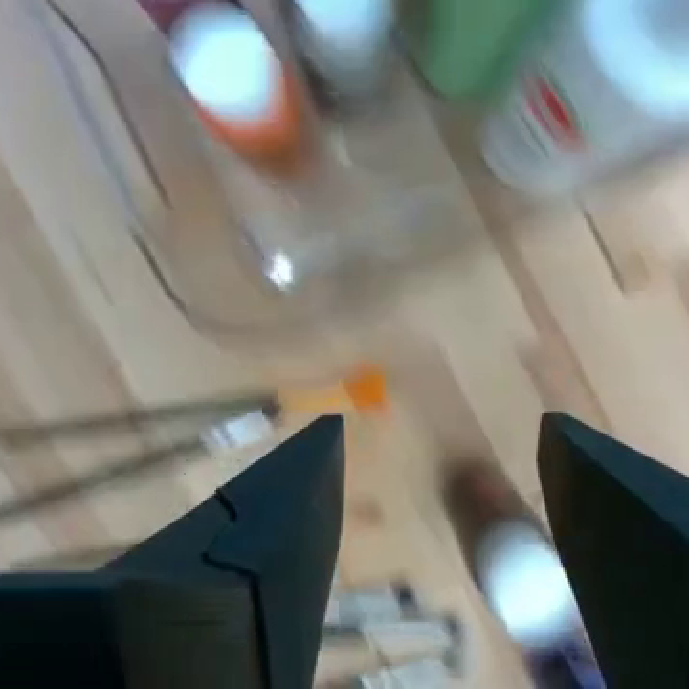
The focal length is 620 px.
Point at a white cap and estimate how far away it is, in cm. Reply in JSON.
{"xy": [222, 56], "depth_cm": 17.4}
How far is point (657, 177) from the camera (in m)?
0.288
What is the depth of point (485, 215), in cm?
28.5
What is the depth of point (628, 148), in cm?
18.6
